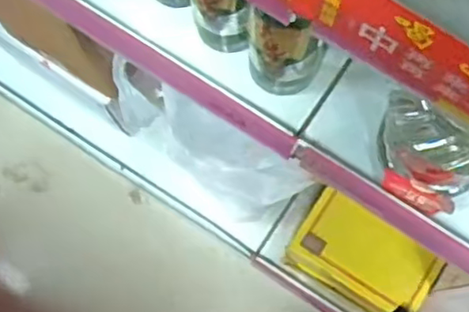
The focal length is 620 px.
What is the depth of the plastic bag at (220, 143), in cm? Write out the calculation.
Edge pixels: (112, 62), (313, 184)
Actual size ≈ 35.0 cm
Size in the image = sqrt((313 - 112)^2 + (184 - 62)^2) = 235 px
Distance from the camera = focal length * actual size / size in the image = 620 * 35.0 / 235 = 92.3 cm
